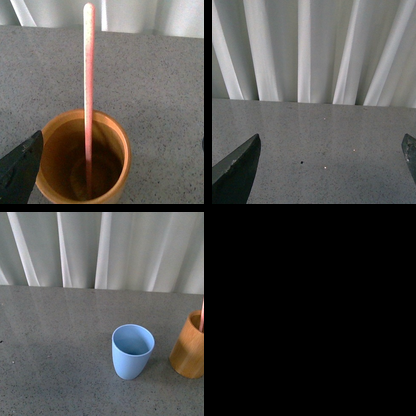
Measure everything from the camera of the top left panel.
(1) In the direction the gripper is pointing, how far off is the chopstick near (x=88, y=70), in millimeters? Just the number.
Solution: 60
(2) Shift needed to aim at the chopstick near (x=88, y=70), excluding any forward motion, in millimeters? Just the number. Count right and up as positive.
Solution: -19, 11
